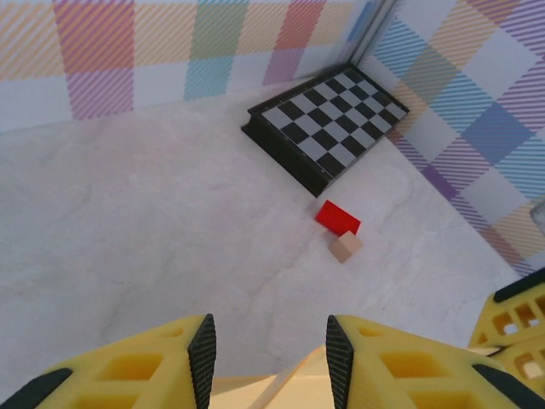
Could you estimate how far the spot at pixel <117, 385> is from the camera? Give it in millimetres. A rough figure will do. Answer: 57 mm
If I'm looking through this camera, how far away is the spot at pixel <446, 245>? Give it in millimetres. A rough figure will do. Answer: 586 mm
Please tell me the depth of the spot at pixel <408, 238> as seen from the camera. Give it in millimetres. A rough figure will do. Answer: 565 mm
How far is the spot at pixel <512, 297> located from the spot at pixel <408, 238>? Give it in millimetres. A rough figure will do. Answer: 417 mm
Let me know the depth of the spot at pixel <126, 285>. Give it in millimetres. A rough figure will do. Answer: 375 mm
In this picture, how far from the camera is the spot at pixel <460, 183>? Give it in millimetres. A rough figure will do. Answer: 705 mm
